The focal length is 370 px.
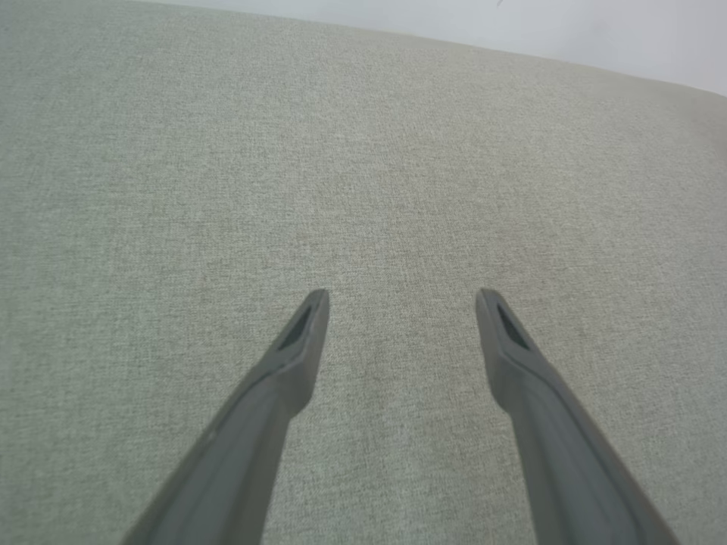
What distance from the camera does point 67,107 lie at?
0.721 feet

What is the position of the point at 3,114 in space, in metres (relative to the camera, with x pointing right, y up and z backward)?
(-0.202, 0.089, -0.212)

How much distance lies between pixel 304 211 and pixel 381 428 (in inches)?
4.53

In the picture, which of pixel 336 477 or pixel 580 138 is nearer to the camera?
pixel 336 477

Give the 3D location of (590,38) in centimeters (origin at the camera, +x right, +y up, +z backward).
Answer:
(35.9, 37.3, -53.4)

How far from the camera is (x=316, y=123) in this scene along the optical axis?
23.9cm

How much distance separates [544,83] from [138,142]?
346 millimetres

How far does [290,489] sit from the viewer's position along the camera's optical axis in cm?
14.8

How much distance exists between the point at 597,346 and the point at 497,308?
5.73 inches

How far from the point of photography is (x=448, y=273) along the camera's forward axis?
197mm

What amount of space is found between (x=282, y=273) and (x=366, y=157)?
0.10 m

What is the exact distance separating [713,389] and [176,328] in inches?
11.66

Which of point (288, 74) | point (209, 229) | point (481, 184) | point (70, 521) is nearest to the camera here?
point (70, 521)

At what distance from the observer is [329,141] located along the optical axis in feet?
0.76

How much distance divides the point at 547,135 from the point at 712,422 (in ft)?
0.73

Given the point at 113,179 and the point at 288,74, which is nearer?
the point at 113,179

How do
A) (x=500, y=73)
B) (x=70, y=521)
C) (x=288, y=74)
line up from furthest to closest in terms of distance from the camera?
1. (x=500, y=73)
2. (x=288, y=74)
3. (x=70, y=521)

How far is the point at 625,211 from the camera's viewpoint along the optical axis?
24.8cm

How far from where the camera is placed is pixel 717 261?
0.24 m

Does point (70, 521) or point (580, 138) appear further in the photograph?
point (580, 138)

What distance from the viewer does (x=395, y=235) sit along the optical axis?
0.20m

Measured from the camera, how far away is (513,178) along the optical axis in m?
0.24

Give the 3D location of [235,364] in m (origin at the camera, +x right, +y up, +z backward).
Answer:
(-0.054, -0.039, -0.163)
